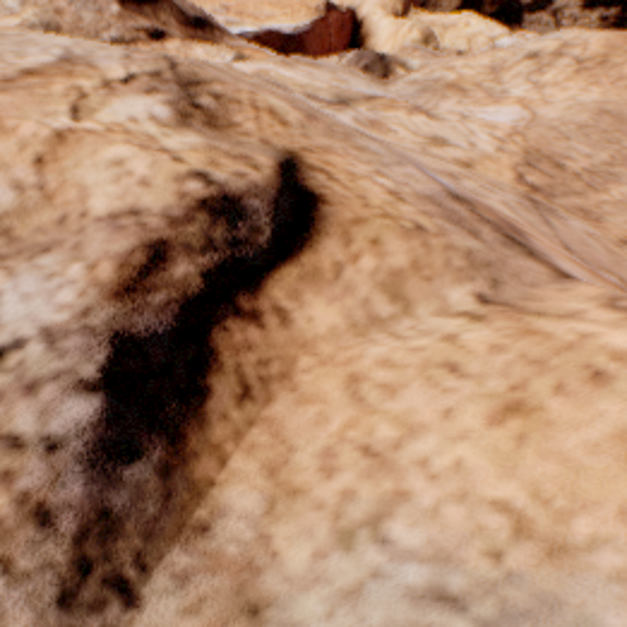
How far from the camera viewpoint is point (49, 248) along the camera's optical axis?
4.91 metres

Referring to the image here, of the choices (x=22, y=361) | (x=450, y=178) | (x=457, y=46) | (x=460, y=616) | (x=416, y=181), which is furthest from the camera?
(x=457, y=46)

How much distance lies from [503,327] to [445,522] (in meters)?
1.50

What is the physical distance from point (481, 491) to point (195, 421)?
5.20 feet

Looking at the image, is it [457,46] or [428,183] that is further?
[457,46]

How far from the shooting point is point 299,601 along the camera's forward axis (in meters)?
3.80

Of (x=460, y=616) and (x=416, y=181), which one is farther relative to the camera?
(x=416, y=181)

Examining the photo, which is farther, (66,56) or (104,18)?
(104,18)

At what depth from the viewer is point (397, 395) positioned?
454 centimetres

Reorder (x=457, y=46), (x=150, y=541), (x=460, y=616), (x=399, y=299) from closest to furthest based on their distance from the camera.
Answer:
(x=460, y=616), (x=150, y=541), (x=399, y=299), (x=457, y=46)

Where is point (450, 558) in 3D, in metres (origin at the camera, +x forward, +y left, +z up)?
(3.79, -0.66, -1.21)

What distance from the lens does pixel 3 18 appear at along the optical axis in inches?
812

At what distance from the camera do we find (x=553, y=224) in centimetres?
865

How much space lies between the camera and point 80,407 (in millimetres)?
4074

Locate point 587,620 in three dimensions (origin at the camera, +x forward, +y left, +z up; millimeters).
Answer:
(3450, -1182, -1358)

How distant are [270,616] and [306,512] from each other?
607 mm

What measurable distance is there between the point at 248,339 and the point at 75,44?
4.28m

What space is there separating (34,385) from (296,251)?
80.3 inches

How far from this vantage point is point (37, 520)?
374 cm

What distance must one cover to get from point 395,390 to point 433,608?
1.33 m

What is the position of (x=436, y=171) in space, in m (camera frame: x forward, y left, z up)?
(8.43, -1.18, 1.39)

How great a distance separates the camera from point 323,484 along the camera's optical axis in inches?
167

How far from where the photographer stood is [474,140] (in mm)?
11276
